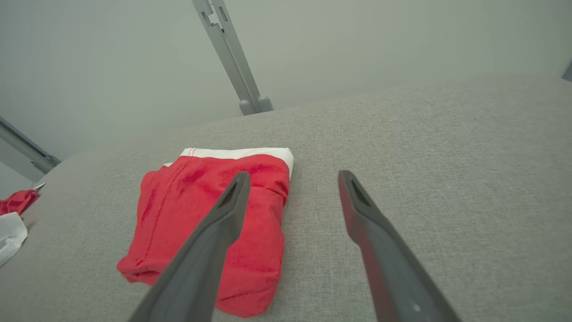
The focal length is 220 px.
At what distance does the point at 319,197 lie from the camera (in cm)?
24.2

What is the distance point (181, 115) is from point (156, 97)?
0.322 feet

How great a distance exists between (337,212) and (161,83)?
2.449 ft

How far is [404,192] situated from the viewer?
0.728 ft

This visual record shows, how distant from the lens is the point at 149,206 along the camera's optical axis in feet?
0.75

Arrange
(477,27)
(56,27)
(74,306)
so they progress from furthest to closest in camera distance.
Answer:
1. (56,27)
2. (477,27)
3. (74,306)

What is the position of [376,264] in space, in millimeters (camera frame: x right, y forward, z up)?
(28, 68, -33)

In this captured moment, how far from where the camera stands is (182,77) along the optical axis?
0.70 meters

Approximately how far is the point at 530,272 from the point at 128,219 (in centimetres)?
42.2

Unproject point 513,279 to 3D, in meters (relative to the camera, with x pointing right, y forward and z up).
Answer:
(0.167, 0.153, -0.088)

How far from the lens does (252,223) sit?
0.20 metres

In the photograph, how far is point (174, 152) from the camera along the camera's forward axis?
38.7 cm

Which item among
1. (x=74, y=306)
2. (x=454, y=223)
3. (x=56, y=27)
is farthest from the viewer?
(x=56, y=27)

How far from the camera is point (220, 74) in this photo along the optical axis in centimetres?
69.2

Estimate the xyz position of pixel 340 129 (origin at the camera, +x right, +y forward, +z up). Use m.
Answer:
(0.079, 0.318, 0.045)

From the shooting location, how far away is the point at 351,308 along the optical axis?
169mm

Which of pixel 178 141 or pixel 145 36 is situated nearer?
pixel 178 141

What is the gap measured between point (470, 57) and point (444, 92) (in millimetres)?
442

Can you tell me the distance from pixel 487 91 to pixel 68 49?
3.442 feet

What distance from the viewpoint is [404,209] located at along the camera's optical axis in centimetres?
21.0

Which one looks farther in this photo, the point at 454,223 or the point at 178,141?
the point at 178,141

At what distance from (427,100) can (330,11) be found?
38.1 centimetres

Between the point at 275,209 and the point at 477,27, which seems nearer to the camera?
the point at 275,209
